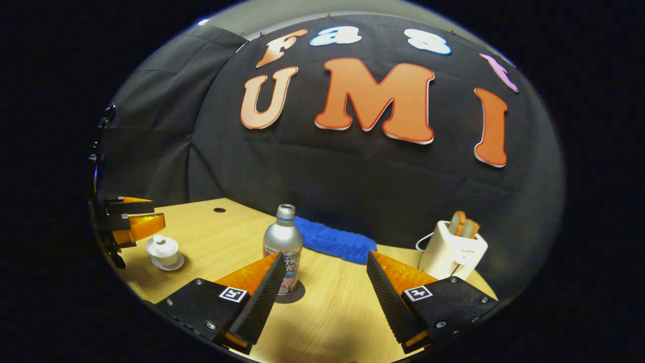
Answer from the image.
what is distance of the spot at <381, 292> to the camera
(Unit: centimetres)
About 8.7 cm
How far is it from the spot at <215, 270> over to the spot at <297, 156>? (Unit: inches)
About 16.7 in
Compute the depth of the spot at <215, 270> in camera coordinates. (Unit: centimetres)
About 23.6 cm
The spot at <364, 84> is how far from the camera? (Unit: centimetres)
About 35.8 cm
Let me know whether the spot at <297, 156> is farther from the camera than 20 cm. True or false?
True
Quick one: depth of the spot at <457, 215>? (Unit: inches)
About 10.4 in
